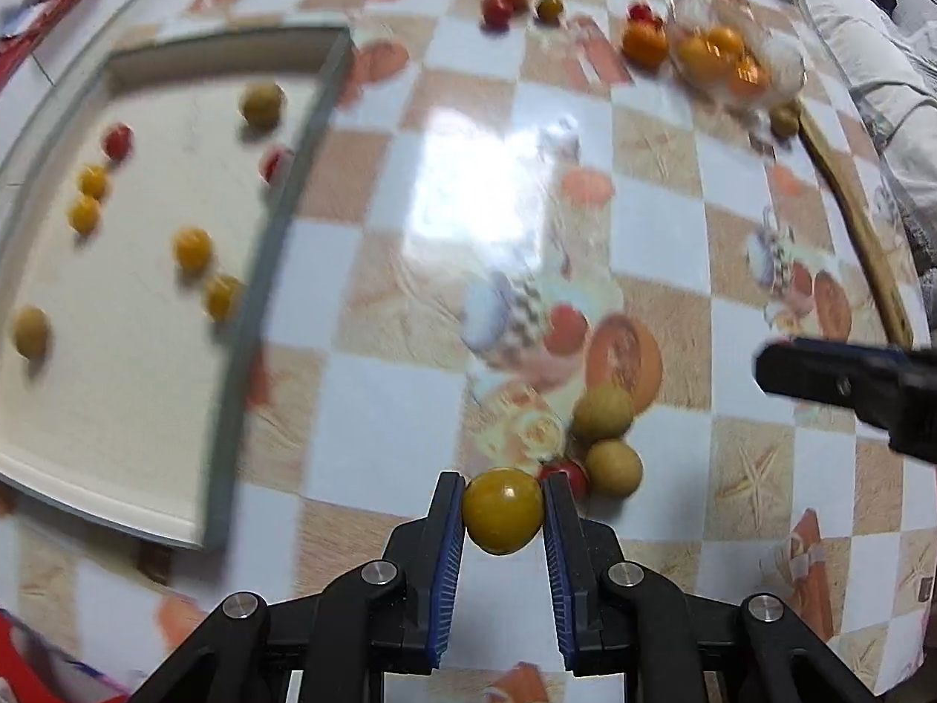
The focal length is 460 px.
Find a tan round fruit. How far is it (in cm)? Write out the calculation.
Location: (612, 465)
Endpoints: (614, 440), (614, 497)
Span in pixels = 497 - 440 = 57 px
Actual span ~ 2.4 cm
Depth = focal length * actual span / span in pixels = 460 * 2.4 / 57 = 19.4 cm
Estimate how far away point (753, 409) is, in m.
0.224
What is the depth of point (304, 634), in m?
0.065
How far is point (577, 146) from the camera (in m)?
0.248
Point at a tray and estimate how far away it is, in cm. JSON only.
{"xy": [122, 429], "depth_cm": 16.6}
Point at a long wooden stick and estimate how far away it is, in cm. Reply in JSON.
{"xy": [843, 183], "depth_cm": 28.0}
